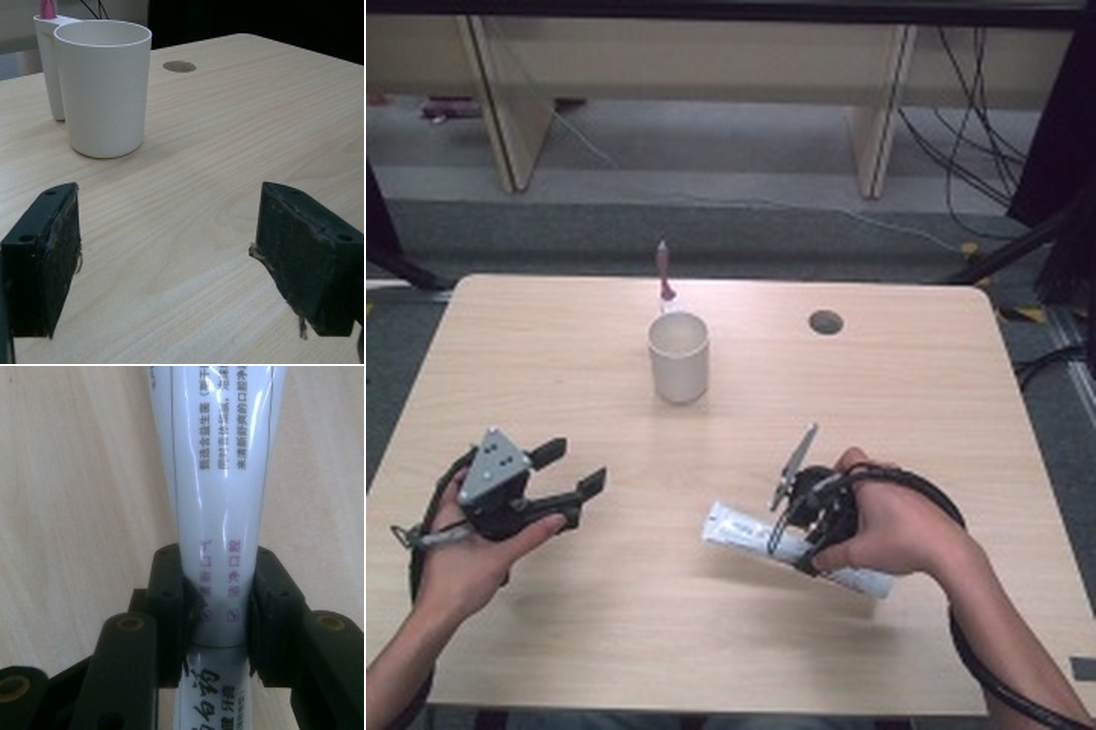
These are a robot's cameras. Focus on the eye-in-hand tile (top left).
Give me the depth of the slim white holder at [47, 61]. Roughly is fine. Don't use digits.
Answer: Twenty-eight centimetres
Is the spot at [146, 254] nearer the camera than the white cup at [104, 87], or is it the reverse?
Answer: The spot at [146, 254]
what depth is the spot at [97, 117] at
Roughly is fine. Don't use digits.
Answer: Twenty-five centimetres
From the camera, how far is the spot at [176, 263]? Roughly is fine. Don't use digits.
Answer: Twenty centimetres
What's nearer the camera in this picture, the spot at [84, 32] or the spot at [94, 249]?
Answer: The spot at [94, 249]
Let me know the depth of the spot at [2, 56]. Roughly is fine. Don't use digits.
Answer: Two hundred twenty-one centimetres
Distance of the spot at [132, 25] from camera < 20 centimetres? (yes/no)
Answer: No
